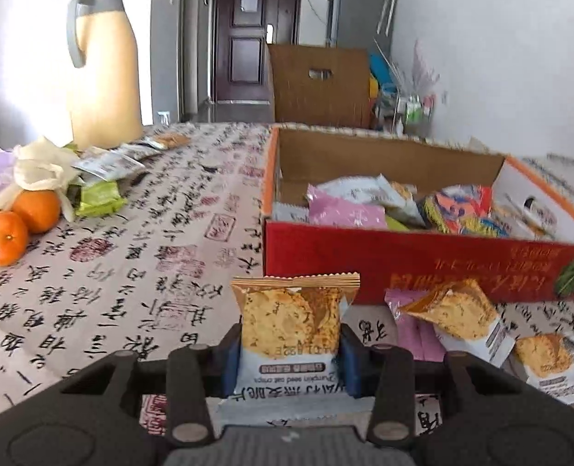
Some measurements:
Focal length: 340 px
From the lens, the orange-and-white oat crisp packet near (292, 333) is about 128 mm away.
From the lens, pixel (190, 38) is about 3399 mm away.
From the lens, the calligraphy-print tablecloth near (147, 263) is about 280 mm away.
From the lens, pixel (217, 14) is about 3941 mm away.
From the lens, pixel (104, 255) is about 285 mm away.
From the lens, pixel (8, 282) is about 239 mm away.
